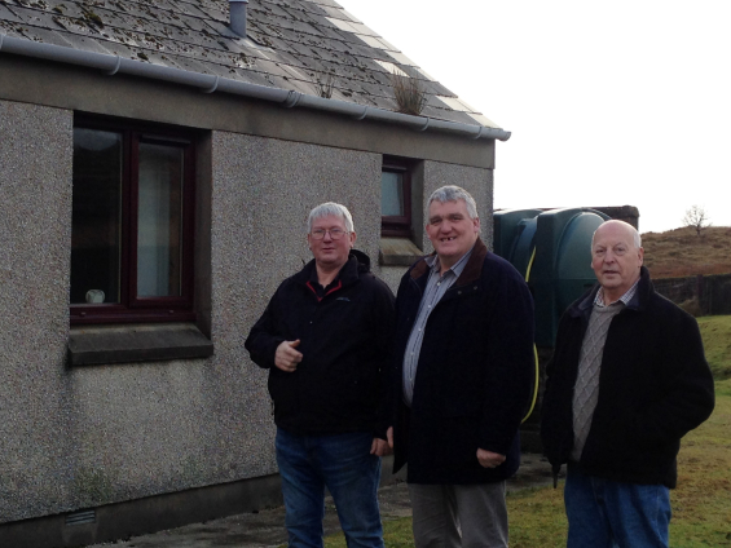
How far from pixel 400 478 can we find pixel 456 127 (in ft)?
11.3

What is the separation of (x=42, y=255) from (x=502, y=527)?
375cm

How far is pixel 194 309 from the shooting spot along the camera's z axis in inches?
314

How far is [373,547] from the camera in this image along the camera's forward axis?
472 cm

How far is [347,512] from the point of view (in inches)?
186

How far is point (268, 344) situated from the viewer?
482 cm

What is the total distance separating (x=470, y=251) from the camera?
4440 millimetres

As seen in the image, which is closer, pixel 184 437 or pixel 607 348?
pixel 607 348

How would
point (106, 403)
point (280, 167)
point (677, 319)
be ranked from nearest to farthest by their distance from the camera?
point (677, 319) < point (106, 403) < point (280, 167)

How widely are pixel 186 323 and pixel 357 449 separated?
3.50 m

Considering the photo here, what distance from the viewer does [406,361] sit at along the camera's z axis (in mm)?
4445

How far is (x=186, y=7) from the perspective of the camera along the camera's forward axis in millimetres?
8761

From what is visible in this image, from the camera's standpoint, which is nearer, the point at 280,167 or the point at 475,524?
the point at 475,524

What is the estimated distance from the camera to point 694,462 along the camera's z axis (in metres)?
10.5

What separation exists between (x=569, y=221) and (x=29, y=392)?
611 cm

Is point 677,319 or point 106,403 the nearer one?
point 677,319

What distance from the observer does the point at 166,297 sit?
7829 mm

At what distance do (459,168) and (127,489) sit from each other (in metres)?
4.90

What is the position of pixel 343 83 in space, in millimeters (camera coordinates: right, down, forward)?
(-203, -1756, 9434)

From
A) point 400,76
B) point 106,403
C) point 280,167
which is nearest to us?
point 106,403

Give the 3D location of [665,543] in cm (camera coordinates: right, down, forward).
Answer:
(120, 108, 411)

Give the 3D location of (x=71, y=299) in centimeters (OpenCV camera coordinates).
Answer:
(-205, 18, 712)

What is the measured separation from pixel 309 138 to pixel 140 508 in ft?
11.0
